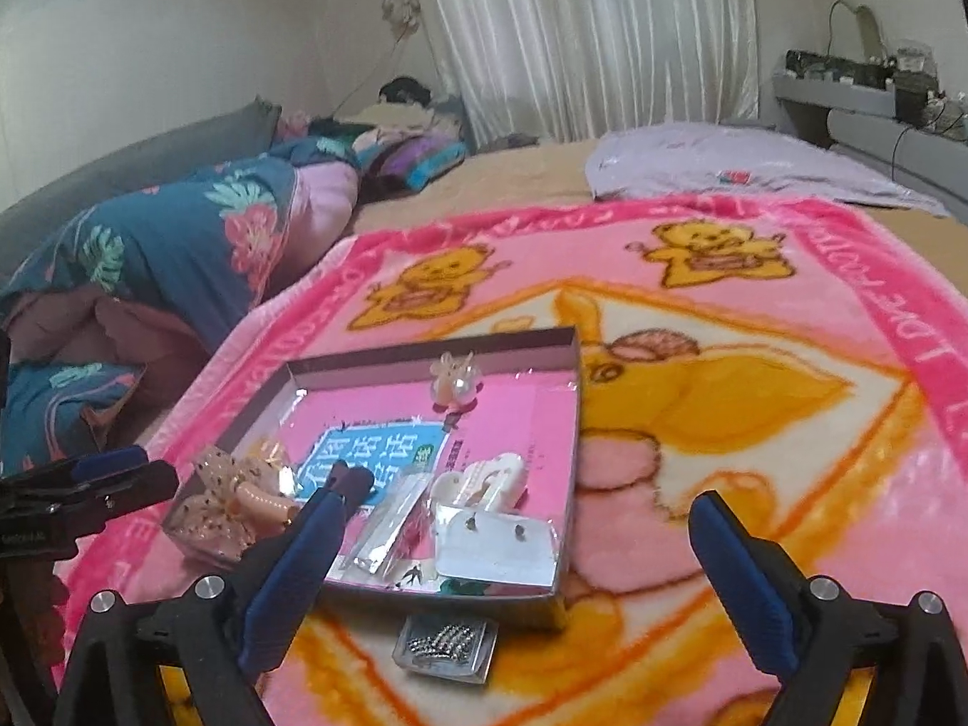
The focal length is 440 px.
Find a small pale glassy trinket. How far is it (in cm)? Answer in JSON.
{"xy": [455, 384], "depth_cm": 33.9}
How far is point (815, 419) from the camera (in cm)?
25.3
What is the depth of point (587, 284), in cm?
48.0
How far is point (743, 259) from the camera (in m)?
0.461
